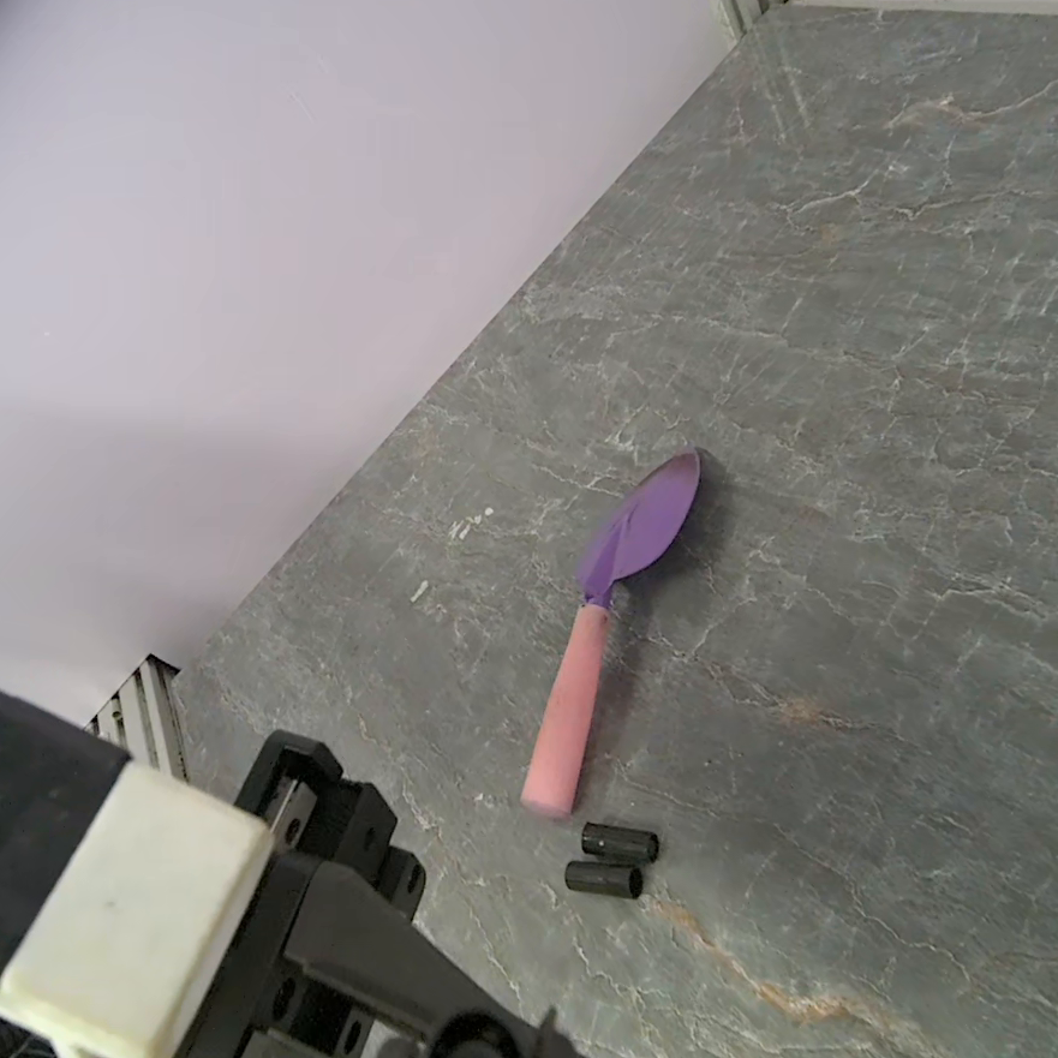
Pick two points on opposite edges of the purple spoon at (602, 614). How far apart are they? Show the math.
Actual size ≈ 19.3 cm
Opposite edges: (527, 807), (662, 465)
Size in the image = sqrt((662 - 527)^2 + (807 - 465)^2) = 368 px
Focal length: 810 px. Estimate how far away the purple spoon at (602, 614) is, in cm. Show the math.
Distance = focal length * actual size / size in the image = 810 * 19.3 / 368 = 42.5 cm
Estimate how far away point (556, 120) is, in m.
0.613
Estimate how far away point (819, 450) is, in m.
0.407
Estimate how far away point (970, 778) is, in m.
0.303
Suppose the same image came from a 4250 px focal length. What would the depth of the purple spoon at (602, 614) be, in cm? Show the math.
Distance = focal length * actual size / size in the image = 4250 * 19.3 / 368 = 222.9 cm
